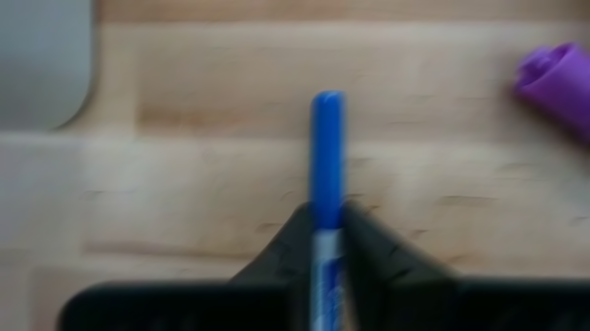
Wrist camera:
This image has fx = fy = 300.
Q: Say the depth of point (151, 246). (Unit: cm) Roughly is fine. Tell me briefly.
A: It's roughly 10 centimeters from the lens.
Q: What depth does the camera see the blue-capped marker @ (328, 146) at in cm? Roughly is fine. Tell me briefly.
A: Around 9 centimeters.
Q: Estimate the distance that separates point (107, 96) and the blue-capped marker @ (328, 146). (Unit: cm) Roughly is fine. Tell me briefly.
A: Straight line: 8 centimeters.
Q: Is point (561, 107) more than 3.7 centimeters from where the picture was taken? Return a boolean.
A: true
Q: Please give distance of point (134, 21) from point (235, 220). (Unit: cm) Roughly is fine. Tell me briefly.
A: About 8 centimeters apart.
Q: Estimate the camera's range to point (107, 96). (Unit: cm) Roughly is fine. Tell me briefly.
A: Around 10 centimeters.
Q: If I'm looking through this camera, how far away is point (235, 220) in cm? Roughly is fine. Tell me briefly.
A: Estimated at 10 centimeters.
